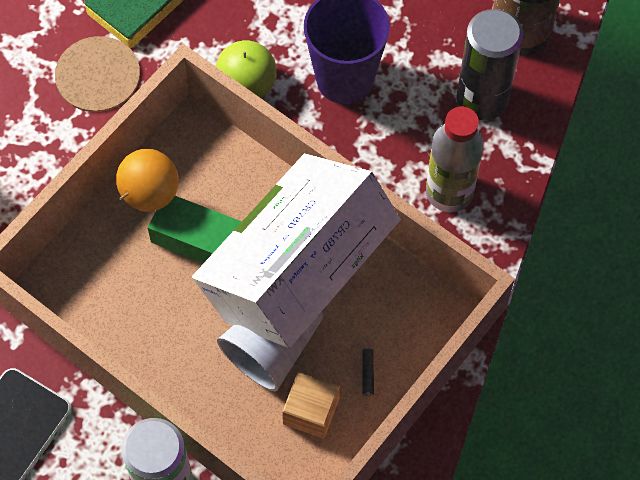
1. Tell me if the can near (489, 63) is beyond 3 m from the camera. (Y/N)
N.
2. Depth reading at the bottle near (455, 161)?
1.49 m.
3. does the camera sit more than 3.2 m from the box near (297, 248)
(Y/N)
N.
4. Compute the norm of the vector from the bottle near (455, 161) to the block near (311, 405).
0.26 m.
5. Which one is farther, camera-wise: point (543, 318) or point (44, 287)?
Point (543, 318).
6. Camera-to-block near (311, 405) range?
1.47 m.
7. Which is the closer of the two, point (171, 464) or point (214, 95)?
Point (171, 464).
